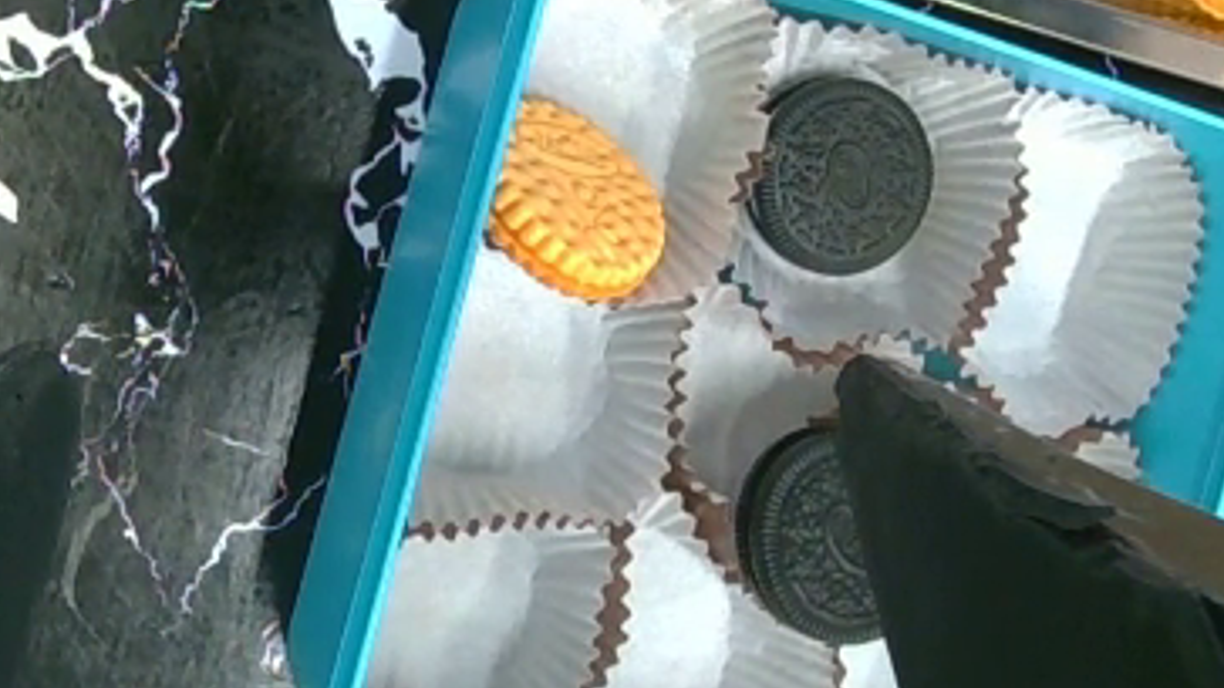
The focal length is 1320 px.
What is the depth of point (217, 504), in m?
0.290
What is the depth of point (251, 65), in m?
0.285
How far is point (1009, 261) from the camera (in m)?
0.294
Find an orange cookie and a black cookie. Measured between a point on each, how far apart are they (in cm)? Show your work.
Orange cookie: at (578, 210), depth ≈ 27.1 cm
Black cookie: at (837, 200), depth ≈ 30.3 cm
Offset across the image ≈ 6.2 cm
Depth offset = 30.3 − 27.1 = 3.2 cm
Distance = √(offset across the image² + depth offset²) = √(6.2² + 3.2²) = 7.0 cm
